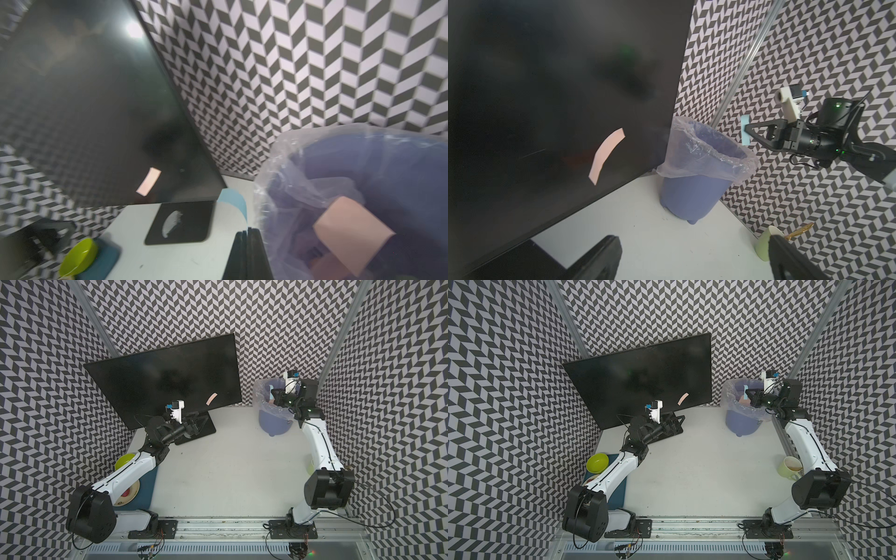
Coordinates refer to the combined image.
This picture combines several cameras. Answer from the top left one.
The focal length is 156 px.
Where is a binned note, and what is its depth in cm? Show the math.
Pixel: (352, 233)
Edges: (332, 253), (369, 211)
Apparent size = √((369 - 332)² + (253 - 211)²) = 56 px
True size ≈ 7.4 cm
Depth = focal length · true size / apparent size = 156 · 7.4 / 56 = 20.6 cm
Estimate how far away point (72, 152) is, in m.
0.360
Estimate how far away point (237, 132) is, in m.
0.487
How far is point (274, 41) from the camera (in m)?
0.280
